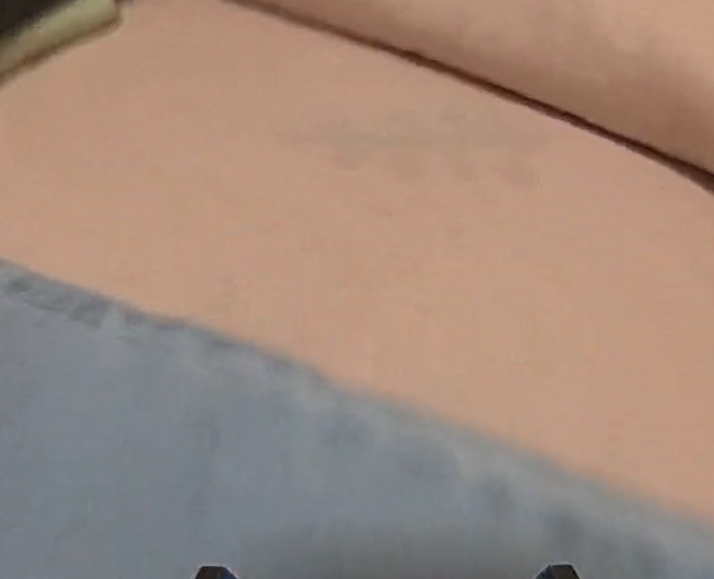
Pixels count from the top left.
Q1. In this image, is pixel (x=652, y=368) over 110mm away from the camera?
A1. yes

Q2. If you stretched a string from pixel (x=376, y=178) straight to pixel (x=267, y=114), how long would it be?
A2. 8.1cm

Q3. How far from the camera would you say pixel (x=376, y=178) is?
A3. 31.3cm

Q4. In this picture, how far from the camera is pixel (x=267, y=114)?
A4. 35.2cm

